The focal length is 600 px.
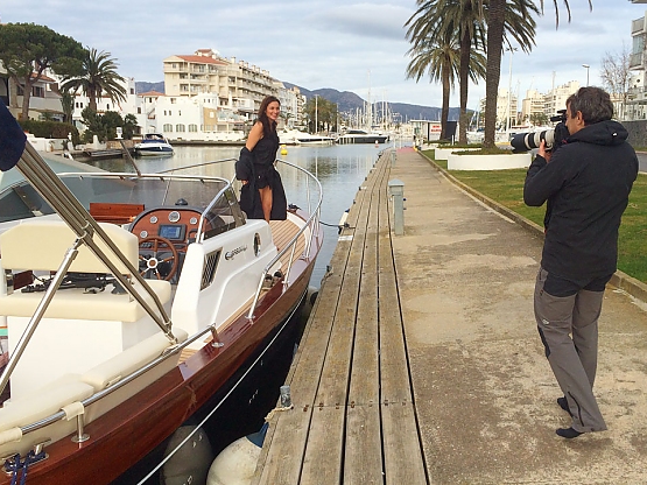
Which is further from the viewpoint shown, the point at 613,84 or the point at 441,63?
the point at 613,84

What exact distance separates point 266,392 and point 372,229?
5.95 meters

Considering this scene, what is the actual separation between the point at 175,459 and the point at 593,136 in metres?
2.84

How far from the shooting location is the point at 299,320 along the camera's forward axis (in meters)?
6.68

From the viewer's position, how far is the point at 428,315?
5514mm

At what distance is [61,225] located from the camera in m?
3.07

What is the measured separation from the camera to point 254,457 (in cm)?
366

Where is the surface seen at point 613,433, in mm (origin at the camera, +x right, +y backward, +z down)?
(1570, -3237, 1031)

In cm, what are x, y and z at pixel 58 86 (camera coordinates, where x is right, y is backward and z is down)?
(-3114, -7140, -1832)

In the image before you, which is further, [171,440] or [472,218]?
[472,218]

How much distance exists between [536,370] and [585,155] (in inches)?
72.2

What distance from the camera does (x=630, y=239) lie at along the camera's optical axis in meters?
7.65

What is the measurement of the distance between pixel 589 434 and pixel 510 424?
414mm

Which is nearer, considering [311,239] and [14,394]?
[14,394]

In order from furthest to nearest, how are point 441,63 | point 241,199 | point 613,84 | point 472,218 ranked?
point 613,84 > point 441,63 > point 472,218 > point 241,199

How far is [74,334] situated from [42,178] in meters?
1.27

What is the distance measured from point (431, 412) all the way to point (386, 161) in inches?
1275

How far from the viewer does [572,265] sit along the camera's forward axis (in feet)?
9.65

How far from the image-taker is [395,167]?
2892 centimetres

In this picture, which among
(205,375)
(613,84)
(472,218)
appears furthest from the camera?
(613,84)

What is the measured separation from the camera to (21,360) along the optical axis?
330 centimetres

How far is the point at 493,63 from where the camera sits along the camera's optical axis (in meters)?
19.7

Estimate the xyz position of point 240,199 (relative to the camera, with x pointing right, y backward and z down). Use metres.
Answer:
(-0.91, -6.62, -0.47)
